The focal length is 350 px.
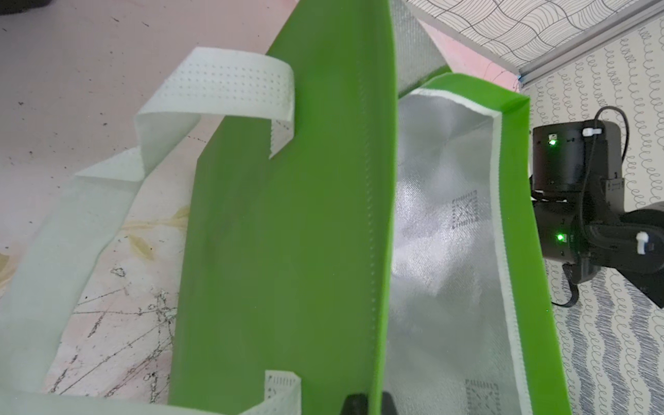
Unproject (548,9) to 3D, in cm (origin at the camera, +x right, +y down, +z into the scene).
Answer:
(39.1, -33.3, 59.5)

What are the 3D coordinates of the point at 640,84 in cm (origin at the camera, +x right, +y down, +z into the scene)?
(56.2, -20.9, 58.0)

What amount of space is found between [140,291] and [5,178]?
4.57 inches

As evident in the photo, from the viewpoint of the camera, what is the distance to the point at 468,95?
210 millimetres

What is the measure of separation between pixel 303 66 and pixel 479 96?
12.3 cm

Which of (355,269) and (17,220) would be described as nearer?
(355,269)

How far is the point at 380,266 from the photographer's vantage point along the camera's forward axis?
88 millimetres

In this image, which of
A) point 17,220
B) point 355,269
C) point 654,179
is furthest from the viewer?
point 654,179

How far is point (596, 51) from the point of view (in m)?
0.651

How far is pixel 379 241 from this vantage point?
9.0 centimetres

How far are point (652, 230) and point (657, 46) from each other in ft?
1.801

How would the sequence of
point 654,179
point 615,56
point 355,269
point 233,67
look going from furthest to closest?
point 615,56
point 654,179
point 233,67
point 355,269

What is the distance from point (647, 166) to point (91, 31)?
80.1 centimetres

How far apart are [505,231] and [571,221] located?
0.117m

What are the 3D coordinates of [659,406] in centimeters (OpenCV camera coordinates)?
(54.4, 31.0, 51.4)

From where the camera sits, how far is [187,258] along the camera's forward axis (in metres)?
0.297

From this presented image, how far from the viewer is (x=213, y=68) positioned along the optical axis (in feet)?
0.443

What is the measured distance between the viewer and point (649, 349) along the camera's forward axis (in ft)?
1.747

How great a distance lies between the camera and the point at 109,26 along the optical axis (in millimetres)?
329

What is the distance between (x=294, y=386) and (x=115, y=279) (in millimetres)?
237

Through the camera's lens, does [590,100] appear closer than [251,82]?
No

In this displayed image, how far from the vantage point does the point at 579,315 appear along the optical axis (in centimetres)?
63.1

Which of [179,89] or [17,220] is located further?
[17,220]
